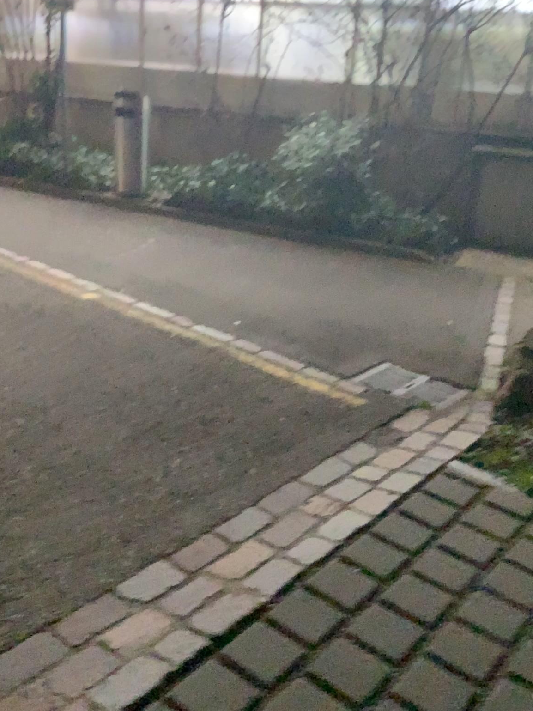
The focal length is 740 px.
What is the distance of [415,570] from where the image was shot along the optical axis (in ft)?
7.88

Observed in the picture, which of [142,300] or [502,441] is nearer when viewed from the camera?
[502,441]

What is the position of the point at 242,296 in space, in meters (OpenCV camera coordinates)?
(-0.16, -0.39, 4.91)

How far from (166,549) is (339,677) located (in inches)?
29.0

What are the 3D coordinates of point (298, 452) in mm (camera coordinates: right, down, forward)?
(133, 408, 3137)

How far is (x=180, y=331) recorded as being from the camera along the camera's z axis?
14.2 feet

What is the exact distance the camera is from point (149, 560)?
2352 millimetres

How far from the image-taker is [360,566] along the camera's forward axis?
2.39m

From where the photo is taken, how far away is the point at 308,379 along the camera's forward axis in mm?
3865

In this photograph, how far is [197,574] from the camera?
2300 millimetres

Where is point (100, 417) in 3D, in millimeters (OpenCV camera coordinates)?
(-722, 271, 3225)

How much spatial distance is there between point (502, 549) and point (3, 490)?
175 centimetres

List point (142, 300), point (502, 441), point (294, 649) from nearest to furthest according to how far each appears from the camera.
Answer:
point (294, 649)
point (502, 441)
point (142, 300)

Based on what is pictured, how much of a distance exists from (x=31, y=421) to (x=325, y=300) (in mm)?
2370

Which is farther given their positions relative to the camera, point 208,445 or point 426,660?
point 208,445

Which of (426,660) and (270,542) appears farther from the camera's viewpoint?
(270,542)

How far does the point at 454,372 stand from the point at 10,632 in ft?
9.47

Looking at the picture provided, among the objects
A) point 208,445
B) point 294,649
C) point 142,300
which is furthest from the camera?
point 142,300

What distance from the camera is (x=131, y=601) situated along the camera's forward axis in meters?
2.14

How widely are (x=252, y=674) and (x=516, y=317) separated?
12.0ft

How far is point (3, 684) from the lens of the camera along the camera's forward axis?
1827mm

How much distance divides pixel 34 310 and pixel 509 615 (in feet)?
10.7

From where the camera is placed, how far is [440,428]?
348 centimetres
